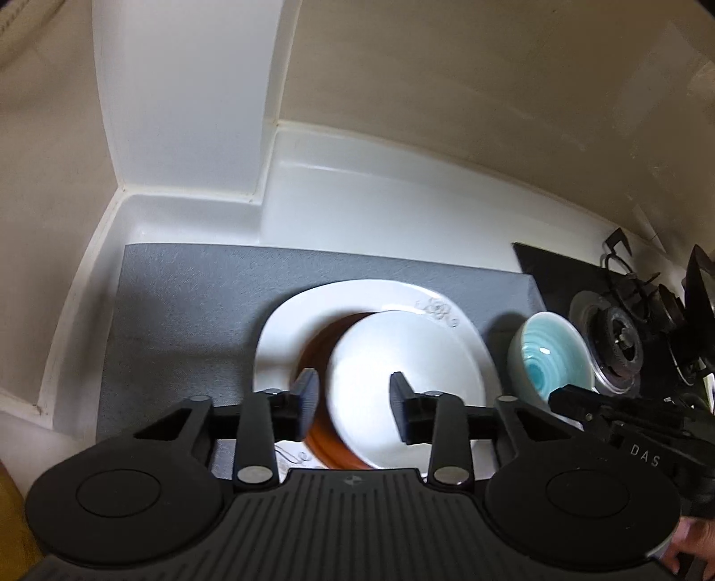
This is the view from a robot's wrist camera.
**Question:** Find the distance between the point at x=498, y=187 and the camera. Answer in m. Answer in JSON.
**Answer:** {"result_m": 0.468}

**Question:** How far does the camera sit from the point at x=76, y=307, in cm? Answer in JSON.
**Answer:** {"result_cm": 19.7}

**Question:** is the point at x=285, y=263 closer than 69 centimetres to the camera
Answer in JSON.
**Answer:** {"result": true}

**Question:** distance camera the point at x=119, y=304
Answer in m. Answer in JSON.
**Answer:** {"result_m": 0.243}

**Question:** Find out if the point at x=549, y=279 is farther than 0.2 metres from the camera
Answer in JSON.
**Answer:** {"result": true}

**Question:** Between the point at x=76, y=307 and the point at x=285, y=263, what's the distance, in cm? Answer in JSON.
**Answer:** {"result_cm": 20.1}

